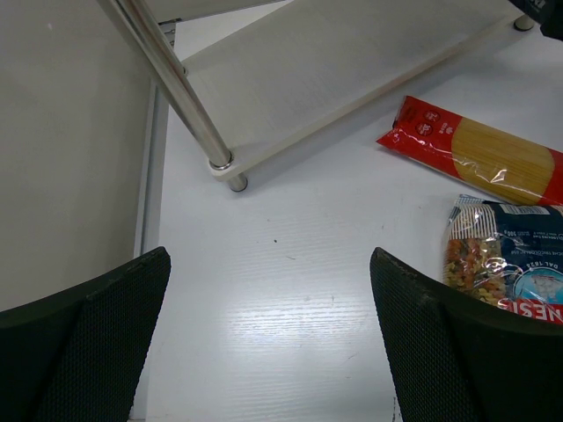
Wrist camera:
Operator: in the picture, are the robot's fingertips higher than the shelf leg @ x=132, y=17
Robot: No
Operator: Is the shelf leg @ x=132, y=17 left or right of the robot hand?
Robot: Left
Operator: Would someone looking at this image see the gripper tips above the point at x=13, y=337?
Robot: Yes
